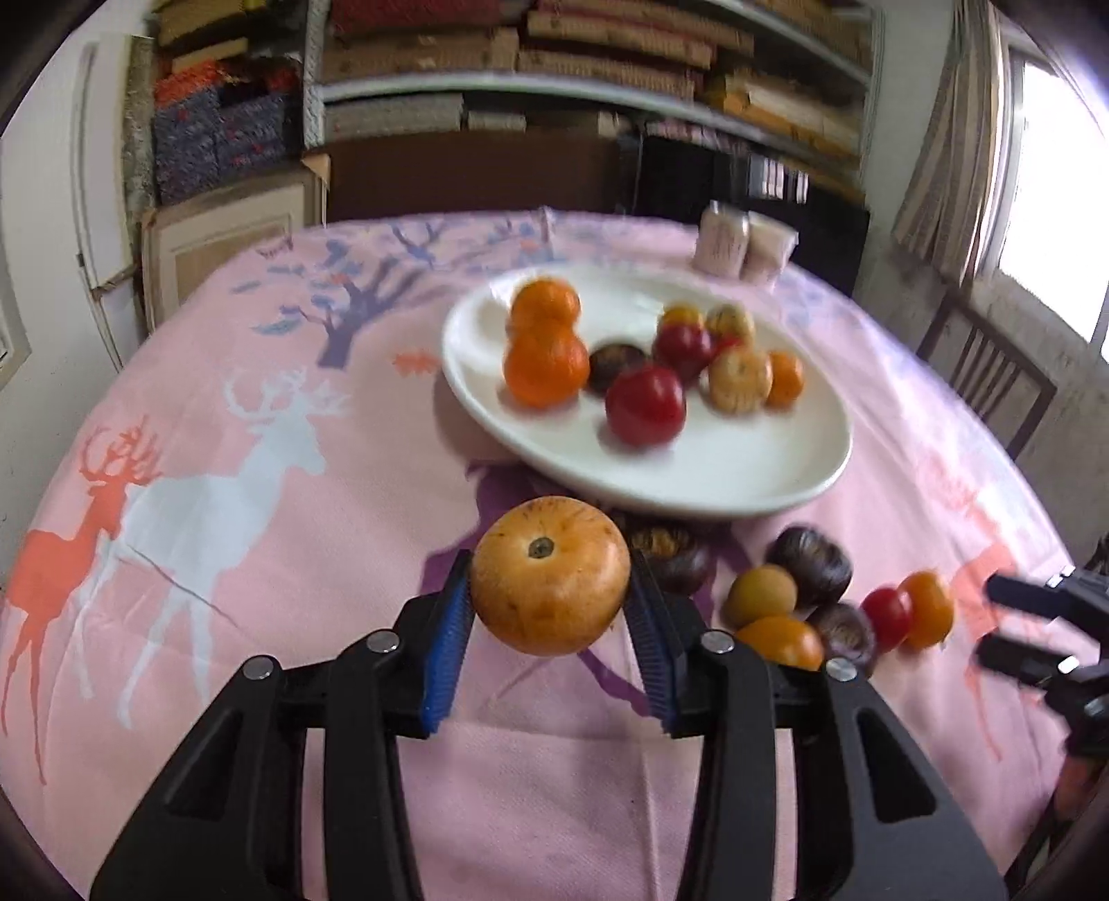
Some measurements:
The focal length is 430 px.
Any idea how wide the orange at [548, 357] is?
Answer: 4.5 centimetres
Out of the dark brown fruit at [822, 570] and the white plate, which one is the farther away?
Answer: the white plate
